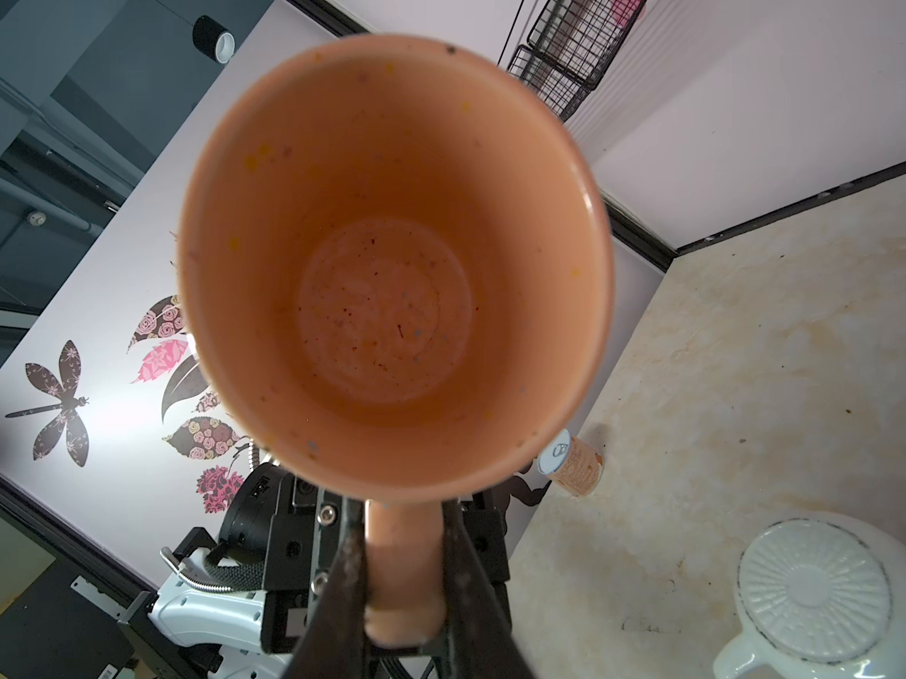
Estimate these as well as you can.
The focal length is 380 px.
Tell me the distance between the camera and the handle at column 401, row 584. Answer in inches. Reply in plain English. It's 3.2 inches away.
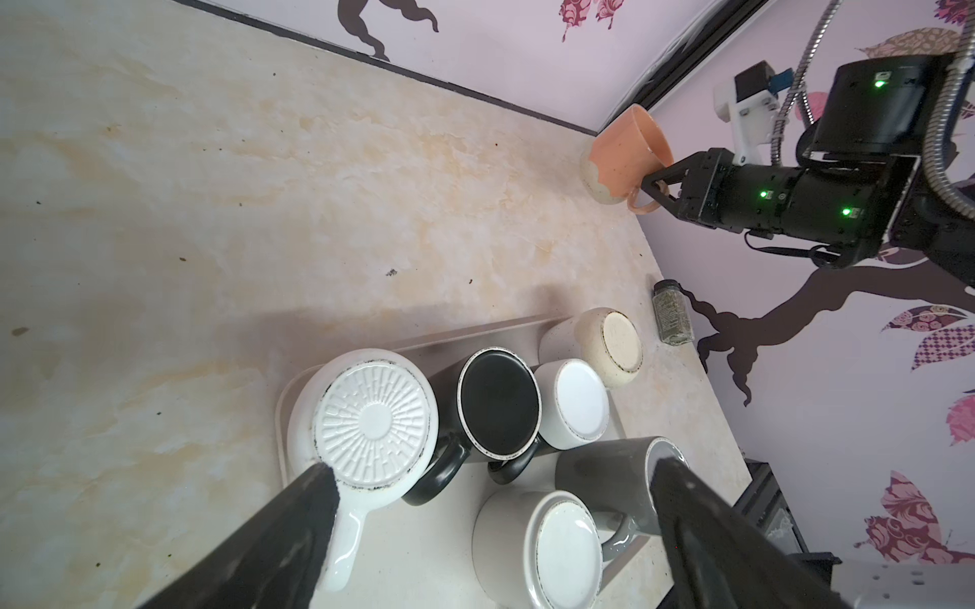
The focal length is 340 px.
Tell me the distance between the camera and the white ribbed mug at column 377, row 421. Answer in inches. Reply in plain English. It's 8.6 inches away.
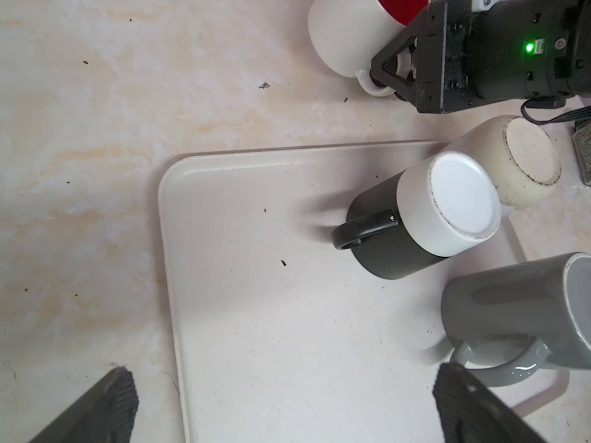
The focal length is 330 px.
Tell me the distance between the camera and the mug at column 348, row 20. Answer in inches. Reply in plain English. It's 11.3 inches away.
